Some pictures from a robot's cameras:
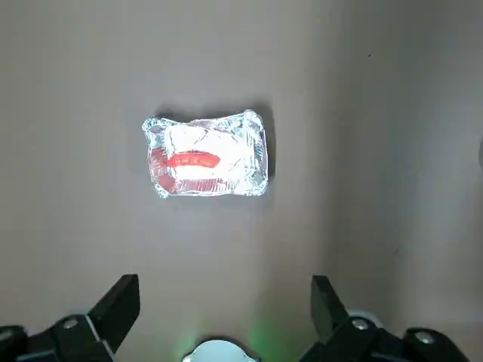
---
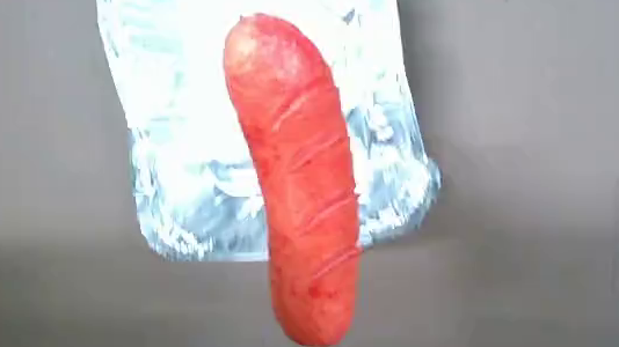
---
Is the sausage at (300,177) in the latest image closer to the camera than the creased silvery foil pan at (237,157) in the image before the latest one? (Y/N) Y
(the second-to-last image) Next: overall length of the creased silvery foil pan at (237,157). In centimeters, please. 22 centimetres
